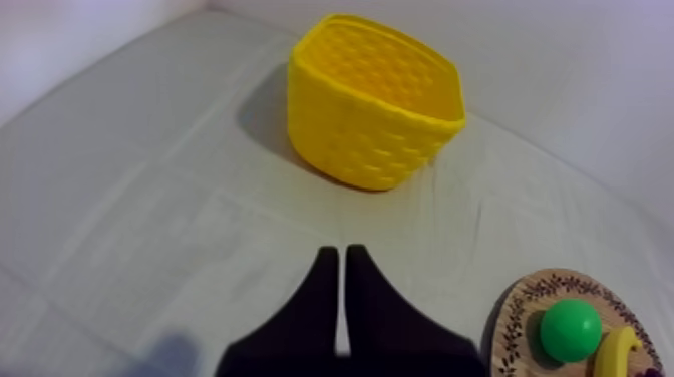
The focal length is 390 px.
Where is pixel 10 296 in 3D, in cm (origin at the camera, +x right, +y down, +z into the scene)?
(-26.9, 8.7, 22.7)

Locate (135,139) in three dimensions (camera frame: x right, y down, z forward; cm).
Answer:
(-22.9, -5.9, 40.0)

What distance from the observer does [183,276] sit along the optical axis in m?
0.30

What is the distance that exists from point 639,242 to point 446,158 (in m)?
0.45

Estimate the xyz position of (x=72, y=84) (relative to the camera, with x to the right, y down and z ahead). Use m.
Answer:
(-0.367, -0.149, 0.434)

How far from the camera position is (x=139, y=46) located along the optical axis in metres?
0.54

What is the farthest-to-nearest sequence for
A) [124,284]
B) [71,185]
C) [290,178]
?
[290,178] → [71,185] → [124,284]

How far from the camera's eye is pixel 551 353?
1.055ft

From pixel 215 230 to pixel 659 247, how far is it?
2.702 ft

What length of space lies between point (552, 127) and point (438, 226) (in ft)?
1.34

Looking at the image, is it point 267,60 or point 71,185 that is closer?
point 71,185

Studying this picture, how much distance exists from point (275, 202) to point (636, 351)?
1.630 ft

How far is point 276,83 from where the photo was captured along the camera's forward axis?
56.4 centimetres

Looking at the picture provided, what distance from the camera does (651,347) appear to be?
373mm

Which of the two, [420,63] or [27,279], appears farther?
[420,63]

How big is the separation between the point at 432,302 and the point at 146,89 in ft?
1.46

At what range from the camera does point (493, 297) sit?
1.256 ft

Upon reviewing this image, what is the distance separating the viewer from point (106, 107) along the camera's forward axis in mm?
425

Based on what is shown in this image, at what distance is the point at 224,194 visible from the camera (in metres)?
0.38

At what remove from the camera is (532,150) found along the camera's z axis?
678mm

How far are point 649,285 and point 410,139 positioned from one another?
510 mm

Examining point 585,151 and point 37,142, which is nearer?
point 37,142

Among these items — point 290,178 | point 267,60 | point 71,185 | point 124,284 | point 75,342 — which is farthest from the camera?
point 267,60
